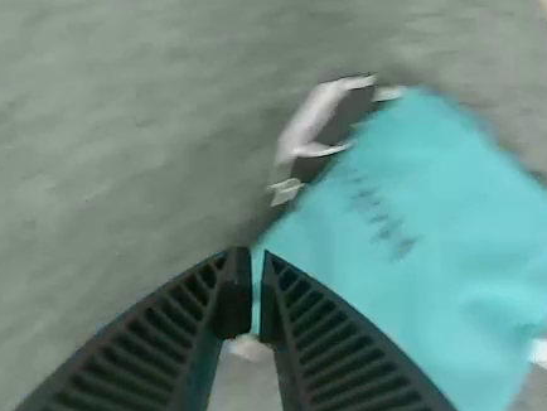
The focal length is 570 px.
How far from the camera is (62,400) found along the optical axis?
0.088 m

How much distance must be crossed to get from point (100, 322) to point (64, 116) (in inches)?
4.38

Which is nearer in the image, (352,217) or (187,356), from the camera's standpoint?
(187,356)

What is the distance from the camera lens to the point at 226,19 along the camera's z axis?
1.105ft

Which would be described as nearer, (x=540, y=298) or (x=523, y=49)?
(x=540, y=298)

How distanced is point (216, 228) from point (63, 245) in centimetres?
8.0

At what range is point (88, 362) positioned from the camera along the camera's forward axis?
0.094 meters

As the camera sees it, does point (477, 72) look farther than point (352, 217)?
Yes

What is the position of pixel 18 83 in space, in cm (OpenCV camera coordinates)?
(-13.6, -6.5, 30.5)

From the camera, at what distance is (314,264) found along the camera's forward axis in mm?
289

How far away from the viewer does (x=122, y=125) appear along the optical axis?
31.6cm

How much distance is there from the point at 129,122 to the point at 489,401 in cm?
23.6

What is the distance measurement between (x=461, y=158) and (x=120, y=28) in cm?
20.4

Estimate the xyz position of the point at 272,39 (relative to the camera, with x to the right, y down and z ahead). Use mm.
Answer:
(0, -101, 342)

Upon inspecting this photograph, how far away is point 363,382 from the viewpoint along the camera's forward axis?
94 mm

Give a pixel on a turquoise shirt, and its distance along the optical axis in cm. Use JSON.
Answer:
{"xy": [440, 246], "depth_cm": 30.0}

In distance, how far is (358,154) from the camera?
304mm

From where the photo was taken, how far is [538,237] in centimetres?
29.9
